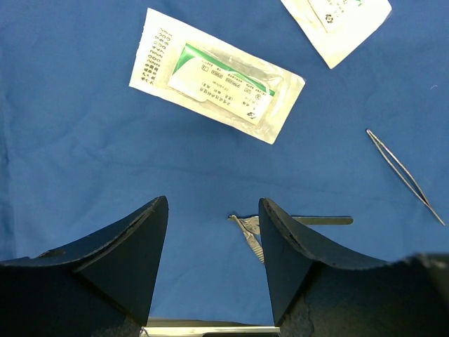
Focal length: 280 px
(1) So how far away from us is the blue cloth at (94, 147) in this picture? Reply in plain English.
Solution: It's about 24.1 cm away.
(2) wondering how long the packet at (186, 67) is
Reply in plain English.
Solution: I make the packet at (186, 67) about 12.9 cm.
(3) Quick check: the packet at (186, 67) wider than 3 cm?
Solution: yes
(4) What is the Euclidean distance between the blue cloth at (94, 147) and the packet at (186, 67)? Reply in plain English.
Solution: 10.7 cm
